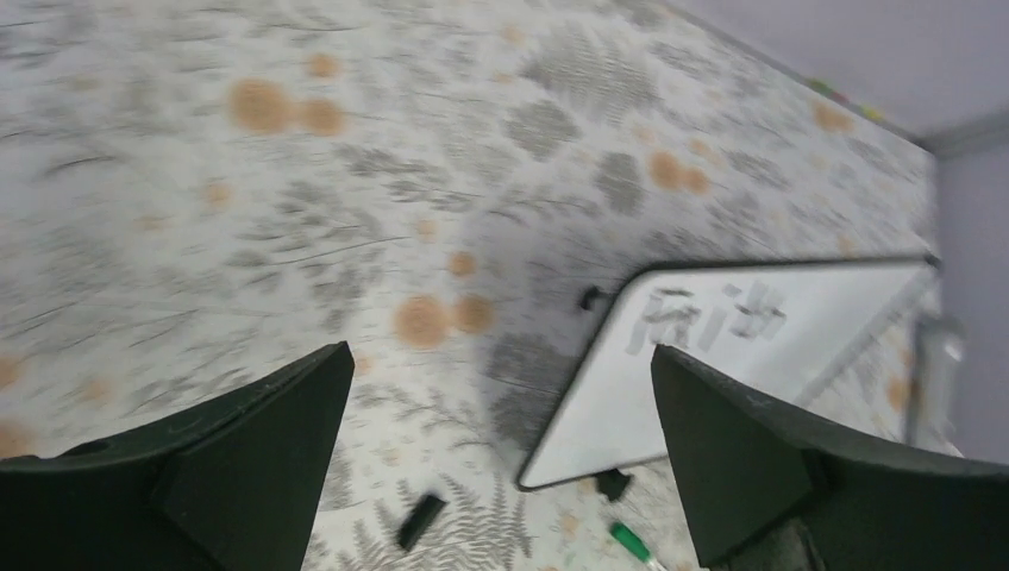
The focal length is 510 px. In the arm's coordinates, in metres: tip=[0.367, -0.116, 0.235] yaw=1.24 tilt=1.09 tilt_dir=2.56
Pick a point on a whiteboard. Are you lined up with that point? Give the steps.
Whiteboard: pixel (765, 321)
Going straight down, the gripper lands at: (358, 365)
Offset right in the image ≈ 0.230 m
Offset up in the image ≈ 0.028 m
Image right, in the arm's axes = (cos(yaw), sin(yaw)) = (cos(1.24), sin(1.24)) = (0.325, 0.946)
Image up, in the arm's axes = (-sin(yaw), cos(yaw)) = (-0.946, 0.325)
Move = offset right · image right + offset up · image up = 0.230 · (0.325, 0.946) + 0.028 · (-0.946, 0.325) = (0.048, 0.227) m
Goal = tip + move = (0.367, -0.116) + (0.048, 0.227) = (0.415, 0.111) m
Length of the move = √(0.048² + 0.227²) = 0.232 m
Lined up (within 0.02 m)? 0.232 ≥ 0.02, so no
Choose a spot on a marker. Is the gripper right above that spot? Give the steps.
Marker: pixel (621, 532)
Going straight down, the gripper lands at: (358, 365)
Offset right in the image ≈ 0.216 m
Offset up in the image ≈ -0.133 m
Image right, in the arm's axes = (cos(yaw), sin(yaw)) = (cos(1.24), sin(1.24)) = (0.325, 0.946)
Image up, in the arm's axes = (-sin(yaw), cos(yaw)) = (-0.946, 0.325)
Move = offset right · image right + offset up · image up = 0.216 · (0.325, 0.946) + (-0.133) · (-0.946, 0.325) = (0.196, 0.161) m
Goal = tip + move = (0.367, -0.116) + (0.196, 0.161) = (0.563, 0.045) m
Length of the move = √(0.196² + 0.161²) = 0.254 m
Lined up (within 0.02 m)? 0.254 ≥ 0.02, so no
